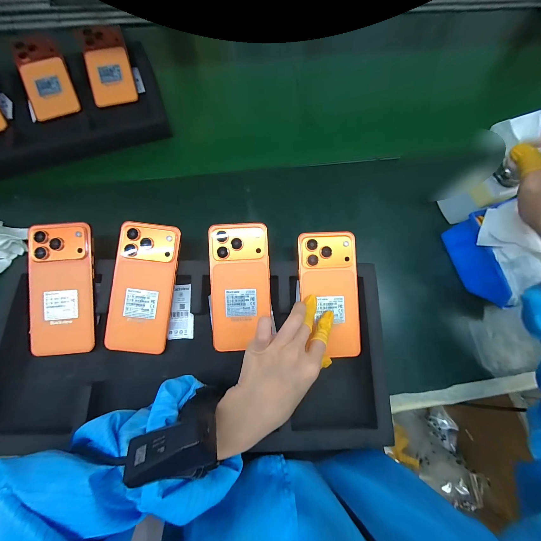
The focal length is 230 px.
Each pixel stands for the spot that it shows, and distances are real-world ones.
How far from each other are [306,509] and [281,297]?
205 mm

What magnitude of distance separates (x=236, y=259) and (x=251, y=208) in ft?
0.353

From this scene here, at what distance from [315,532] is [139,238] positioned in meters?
0.348

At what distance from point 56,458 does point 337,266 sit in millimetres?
324

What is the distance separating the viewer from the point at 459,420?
690 mm

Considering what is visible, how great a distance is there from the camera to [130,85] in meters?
0.416

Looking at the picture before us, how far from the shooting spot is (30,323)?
0.947 ft

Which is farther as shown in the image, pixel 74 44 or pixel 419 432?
pixel 419 432

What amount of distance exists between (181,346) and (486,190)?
0.459m

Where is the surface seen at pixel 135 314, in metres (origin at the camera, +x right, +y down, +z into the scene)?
(-0.173, 0.056, 0.298)

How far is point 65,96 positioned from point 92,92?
0.044m

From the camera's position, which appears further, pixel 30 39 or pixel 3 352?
pixel 30 39

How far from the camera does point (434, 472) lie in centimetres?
70.9

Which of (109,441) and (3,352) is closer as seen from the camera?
(109,441)

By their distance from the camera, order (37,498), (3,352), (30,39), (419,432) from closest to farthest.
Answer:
(37,498), (3,352), (30,39), (419,432)

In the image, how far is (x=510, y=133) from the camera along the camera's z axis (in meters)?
0.248

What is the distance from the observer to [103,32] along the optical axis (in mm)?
411

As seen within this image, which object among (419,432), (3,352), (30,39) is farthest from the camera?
(419,432)

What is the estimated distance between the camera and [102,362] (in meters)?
0.291

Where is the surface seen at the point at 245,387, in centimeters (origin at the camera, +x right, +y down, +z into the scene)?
(-2.5, 11.6, 23.1)

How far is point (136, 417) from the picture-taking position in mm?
222

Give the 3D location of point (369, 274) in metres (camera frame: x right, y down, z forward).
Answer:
(0.135, 0.006, 0.317)

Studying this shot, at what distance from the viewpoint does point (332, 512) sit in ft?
0.690
